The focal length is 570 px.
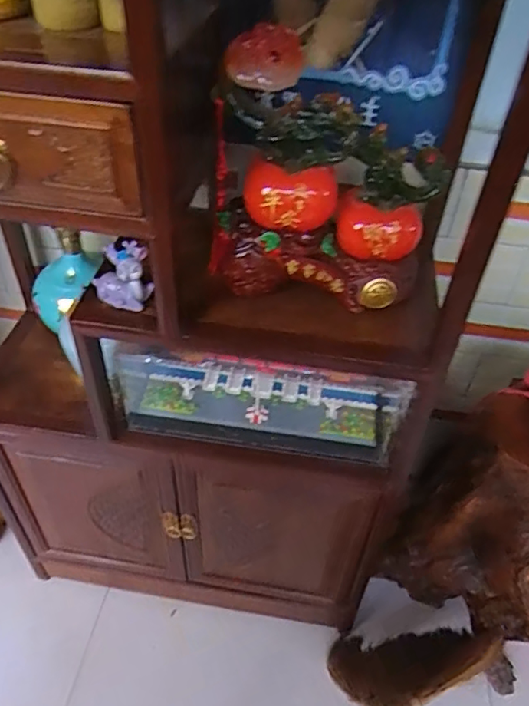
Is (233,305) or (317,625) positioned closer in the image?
(233,305)

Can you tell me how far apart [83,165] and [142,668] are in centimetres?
111.0

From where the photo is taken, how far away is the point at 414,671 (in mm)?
1084

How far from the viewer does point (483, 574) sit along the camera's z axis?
3.265ft

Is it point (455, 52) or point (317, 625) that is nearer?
point (455, 52)

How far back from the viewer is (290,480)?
2.870 feet

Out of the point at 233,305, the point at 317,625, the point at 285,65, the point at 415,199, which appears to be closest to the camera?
the point at 285,65

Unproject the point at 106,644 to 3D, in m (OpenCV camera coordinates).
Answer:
(-0.348, 0.643, 1.254)

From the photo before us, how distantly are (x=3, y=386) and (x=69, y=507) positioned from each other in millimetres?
251

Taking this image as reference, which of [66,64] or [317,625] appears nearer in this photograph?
[66,64]

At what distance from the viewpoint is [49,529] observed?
44.17 inches

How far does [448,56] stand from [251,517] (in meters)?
0.74

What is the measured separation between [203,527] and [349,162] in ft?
2.15

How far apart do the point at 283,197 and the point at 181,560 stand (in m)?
0.79

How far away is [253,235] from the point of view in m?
0.67

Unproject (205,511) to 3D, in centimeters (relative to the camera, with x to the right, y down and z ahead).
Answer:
(-10.1, 26.8, 96.1)

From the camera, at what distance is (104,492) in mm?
982

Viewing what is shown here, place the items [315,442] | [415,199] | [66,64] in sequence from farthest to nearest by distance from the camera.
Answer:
[315,442], [415,199], [66,64]

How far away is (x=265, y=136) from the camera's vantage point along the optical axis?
2.019 feet

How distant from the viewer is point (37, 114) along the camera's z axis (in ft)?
1.69

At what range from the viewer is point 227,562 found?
1.11 m

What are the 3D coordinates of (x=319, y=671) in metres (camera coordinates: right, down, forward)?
(0.111, 0.642, 1.143)

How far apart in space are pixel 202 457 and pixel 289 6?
25.43 inches
